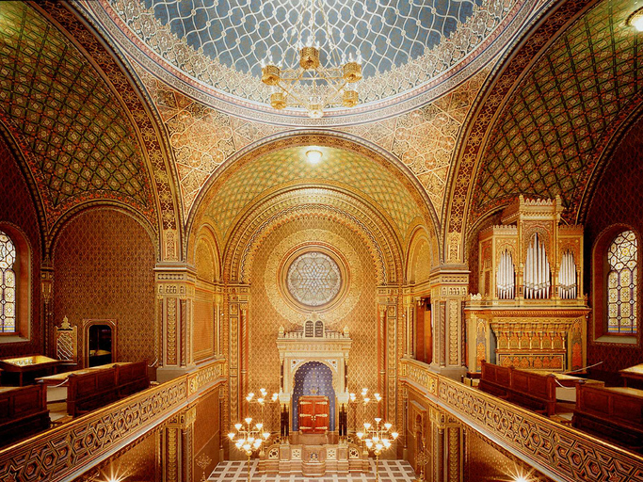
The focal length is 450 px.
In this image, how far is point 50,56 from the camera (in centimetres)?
938

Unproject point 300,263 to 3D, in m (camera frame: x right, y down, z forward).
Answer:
(-0.86, 0.92, 18.89)

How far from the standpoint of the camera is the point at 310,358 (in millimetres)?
17546

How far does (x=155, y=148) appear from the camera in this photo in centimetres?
1180

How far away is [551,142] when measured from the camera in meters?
12.1

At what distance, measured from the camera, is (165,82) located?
10.7 metres

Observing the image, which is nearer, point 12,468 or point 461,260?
point 12,468

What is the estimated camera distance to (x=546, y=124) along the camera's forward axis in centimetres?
1156

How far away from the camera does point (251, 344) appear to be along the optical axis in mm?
18210

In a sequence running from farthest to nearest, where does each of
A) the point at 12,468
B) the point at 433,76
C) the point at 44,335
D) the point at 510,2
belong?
the point at 44,335 → the point at 433,76 → the point at 510,2 → the point at 12,468

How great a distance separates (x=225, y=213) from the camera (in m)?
16.7

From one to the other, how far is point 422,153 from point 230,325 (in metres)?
10.0

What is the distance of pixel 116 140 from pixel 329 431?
1302cm

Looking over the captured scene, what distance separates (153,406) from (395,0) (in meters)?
11.6

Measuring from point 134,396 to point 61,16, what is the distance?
766cm

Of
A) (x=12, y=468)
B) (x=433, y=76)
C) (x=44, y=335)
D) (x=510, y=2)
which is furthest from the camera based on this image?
(x=44, y=335)

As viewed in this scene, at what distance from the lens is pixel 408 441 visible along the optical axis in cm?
1695

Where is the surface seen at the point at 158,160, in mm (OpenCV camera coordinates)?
(-4343, -2147, 12049)

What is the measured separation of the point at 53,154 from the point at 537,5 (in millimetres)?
12185

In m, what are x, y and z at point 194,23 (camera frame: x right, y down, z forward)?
(-3.11, -5.33, 11.05)

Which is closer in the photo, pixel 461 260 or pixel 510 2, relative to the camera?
pixel 510 2

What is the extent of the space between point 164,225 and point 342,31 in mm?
7298

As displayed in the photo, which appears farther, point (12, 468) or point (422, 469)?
point (422, 469)
